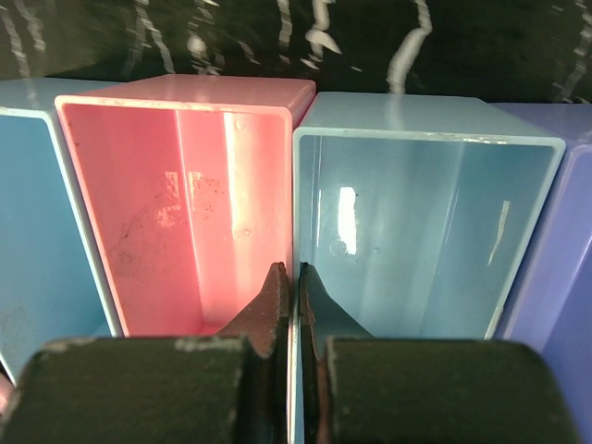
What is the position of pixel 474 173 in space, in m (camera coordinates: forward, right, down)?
(0.156, 0.076, -0.023)

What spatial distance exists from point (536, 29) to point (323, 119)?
105mm

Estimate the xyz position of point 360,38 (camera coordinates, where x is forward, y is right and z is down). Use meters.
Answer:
(0.152, 0.026, -0.079)

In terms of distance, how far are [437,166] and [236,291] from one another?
136 mm

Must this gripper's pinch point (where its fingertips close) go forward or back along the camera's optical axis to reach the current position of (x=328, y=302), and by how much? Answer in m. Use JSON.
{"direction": "back", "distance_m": 0.047}

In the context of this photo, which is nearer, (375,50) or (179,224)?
(375,50)

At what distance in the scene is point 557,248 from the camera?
115 millimetres

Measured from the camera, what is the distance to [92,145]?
0.125 metres

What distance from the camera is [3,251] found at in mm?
172

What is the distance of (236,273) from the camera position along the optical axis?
0.217 meters

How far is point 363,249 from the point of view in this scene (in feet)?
0.654

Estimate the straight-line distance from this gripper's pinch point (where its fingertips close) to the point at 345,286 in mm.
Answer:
71

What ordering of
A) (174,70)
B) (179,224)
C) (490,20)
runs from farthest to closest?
(179,224)
(174,70)
(490,20)

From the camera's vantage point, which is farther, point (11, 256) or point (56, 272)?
point (56, 272)

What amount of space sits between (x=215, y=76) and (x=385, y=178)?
95mm

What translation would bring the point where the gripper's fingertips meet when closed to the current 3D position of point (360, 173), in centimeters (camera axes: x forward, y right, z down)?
(3.0, 3.2, -4.5)

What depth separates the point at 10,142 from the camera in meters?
0.161

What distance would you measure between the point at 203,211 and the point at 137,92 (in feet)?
0.287

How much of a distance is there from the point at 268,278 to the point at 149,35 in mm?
125

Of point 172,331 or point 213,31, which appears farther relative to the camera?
point 172,331

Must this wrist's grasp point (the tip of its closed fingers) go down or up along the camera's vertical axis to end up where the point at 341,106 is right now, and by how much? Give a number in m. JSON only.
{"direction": "up", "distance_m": 0.062}

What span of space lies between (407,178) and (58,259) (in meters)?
0.193

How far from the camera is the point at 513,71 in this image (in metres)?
0.152

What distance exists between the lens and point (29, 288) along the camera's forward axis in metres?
0.187

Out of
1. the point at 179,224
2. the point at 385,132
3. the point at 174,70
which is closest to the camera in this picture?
the point at 385,132

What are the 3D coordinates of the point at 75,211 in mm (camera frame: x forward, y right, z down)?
(127, -79, -5)

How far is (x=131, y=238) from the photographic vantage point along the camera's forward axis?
15.4cm
